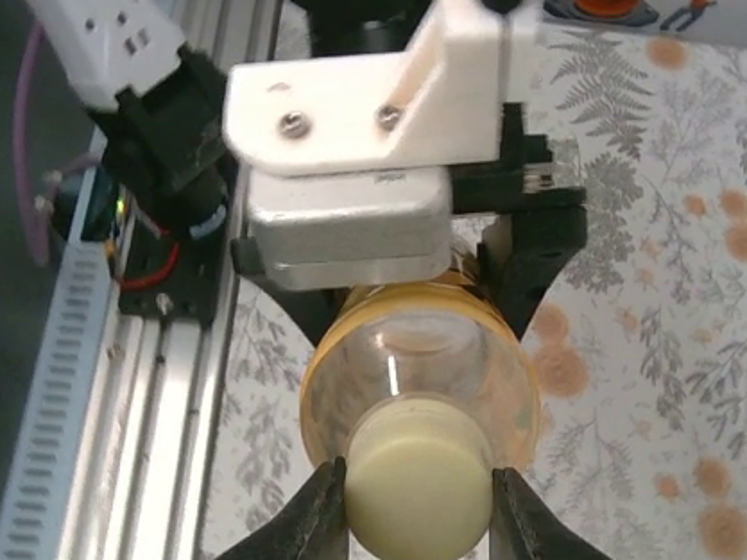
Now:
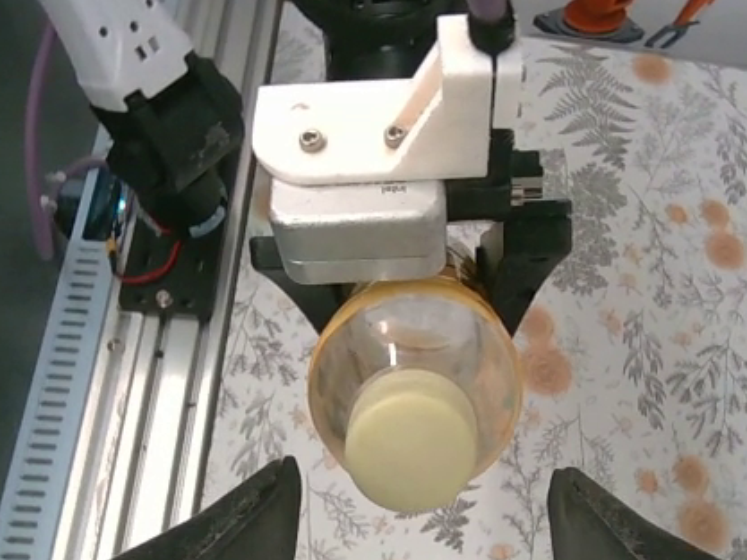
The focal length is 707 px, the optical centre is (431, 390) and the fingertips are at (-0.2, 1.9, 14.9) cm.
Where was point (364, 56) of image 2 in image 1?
[351, 34]
